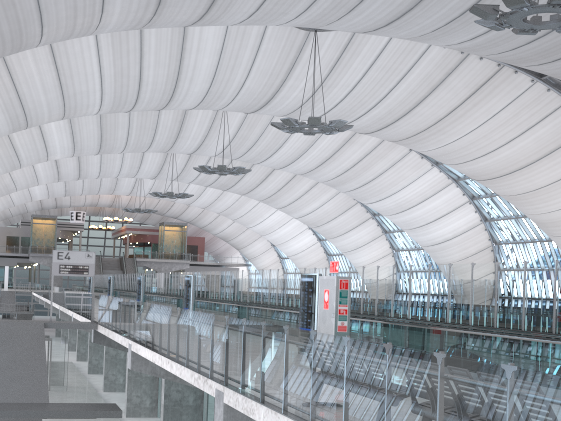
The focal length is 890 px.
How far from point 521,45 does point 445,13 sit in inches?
172

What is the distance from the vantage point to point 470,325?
59.7ft

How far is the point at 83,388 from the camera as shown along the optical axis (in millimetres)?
52177

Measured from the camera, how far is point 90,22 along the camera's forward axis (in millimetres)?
30810

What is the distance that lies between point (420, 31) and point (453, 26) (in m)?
1.52

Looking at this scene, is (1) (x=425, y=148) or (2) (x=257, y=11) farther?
(1) (x=425, y=148)

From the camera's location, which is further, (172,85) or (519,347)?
(172,85)

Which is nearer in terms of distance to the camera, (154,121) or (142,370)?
(142,370)

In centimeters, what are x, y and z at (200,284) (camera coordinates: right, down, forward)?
(-399, 368, 4388)

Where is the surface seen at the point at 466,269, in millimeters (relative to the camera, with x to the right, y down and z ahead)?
(3950, 1269, 19102)

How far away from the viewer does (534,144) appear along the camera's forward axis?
52.1 meters

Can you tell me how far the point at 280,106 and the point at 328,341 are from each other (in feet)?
141

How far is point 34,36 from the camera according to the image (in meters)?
30.2

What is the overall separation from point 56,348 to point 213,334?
38845 millimetres

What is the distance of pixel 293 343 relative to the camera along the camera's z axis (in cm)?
1029

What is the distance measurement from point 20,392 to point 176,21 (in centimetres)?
1511

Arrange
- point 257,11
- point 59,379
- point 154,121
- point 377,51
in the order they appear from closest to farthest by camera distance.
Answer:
point 257,11
point 377,51
point 59,379
point 154,121

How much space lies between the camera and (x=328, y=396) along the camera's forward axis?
29.9 ft

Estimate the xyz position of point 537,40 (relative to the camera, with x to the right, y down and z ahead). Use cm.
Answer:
(997, -657, 3581)

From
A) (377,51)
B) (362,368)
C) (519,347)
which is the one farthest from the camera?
(377,51)

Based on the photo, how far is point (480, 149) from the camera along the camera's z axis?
53639 mm

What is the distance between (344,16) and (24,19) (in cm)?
1231

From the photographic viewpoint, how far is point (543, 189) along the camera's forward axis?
181 feet
